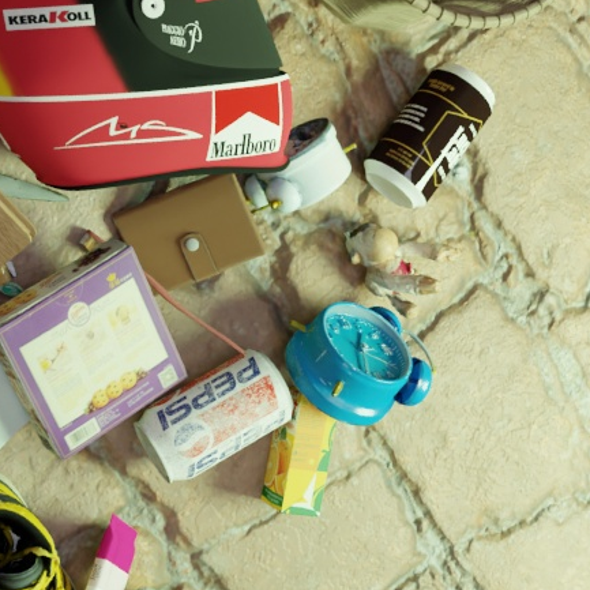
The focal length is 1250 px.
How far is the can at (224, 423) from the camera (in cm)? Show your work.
Edge pixels: (148, 455), (283, 376)
Physical size ≈ 14.7 cm
Apparent size = √((283 − 148)² + (455 − 376)²) = 156 px
Depth = focal length × physical size ÷ apparent size = 1250 × 14.7 ÷ 156 = 117.8 cm
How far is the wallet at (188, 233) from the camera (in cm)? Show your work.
Edge pixels: (119, 238), (240, 186)
Physical size ≈ 12.0 cm
Apparent size = √((240 − 119)² + (238 − 186)²) = 132 px
Depth = focal length × physical size ÷ apparent size = 1250 × 12.0 ÷ 132 = 113.6 cm
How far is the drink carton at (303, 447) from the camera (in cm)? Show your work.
Edge pixels: (304, 396), (284, 513)
Physical size ≈ 11.4 cm
Apparent size = √((304 − 284)² + (513 − 396)²) = 119 px
Depth = focal length × physical size ÷ apparent size = 1250 × 11.4 ÷ 119 = 119.7 cm
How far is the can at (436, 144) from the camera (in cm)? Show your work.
Edge pixels: (475, 73), (382, 196)
Physical size ≈ 14.7 cm
Apparent size = √((475 − 382)² + (196 − 73)²) = 154 px
Depth = focal length × physical size ÷ apparent size = 1250 × 14.7 ÷ 154 = 119.3 cm
